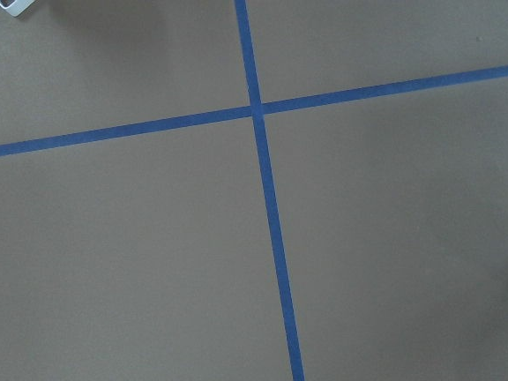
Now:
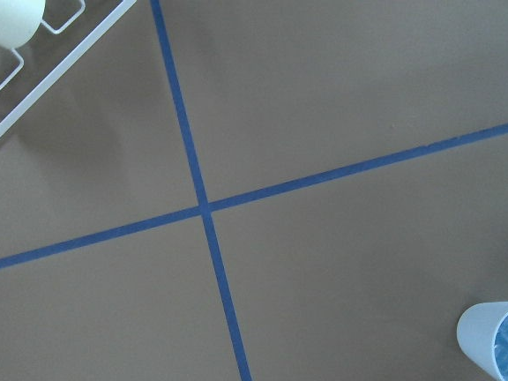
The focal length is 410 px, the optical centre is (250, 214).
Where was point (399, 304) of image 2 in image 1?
[463, 237]
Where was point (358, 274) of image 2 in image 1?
[421, 200]
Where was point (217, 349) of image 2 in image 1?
[256, 265]
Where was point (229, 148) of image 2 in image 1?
[291, 44]
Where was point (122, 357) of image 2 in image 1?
[151, 263]
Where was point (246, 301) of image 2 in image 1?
[293, 216]
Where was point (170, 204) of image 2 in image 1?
[219, 100]
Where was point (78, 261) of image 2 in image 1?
[111, 153]
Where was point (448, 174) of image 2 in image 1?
out of view
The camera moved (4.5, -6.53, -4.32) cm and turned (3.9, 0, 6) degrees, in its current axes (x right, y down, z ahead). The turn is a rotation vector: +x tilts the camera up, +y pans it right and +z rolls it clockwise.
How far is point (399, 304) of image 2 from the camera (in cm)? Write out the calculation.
In image 1: (463, 237)
Lens distortion: small
Without the rotation = (463, 237) rotated by (-3.9, 0, -6) degrees = (467, 243)
Parallax in x = 467 − 399 = 68 px
Pixels from centre = 467 − 250 = 217 px
Depth = (focal length × move right − pixels from centre × move ahead) ÷ parallax = (410 × 4.5 − 217 × (-4.32)) ÷ 68 = (1845 − (-937.44)) ÷ 68 = 2782.44 ÷ 68 = 40.9 cm
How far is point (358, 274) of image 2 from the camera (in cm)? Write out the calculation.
In image 1: (421, 200)
Lens distortion: small
Without the rotation = (421, 200) rotated by (-3.9, 0, -6) degrees = (420, 210)
Parallax in y = 210 − 274 = -64 px
Pixels from centre = 210 − 214 = -4 px
Depth = (focal length × move down − pixels from centre × move ahead) ÷ parallax = (410 × (-6.53) − (-4) × (-4.32)) ÷ (-64) = (-2677.3 − 17.28) ÷ (-64) = -2694.58 ÷ (-64) = 42.1 cm
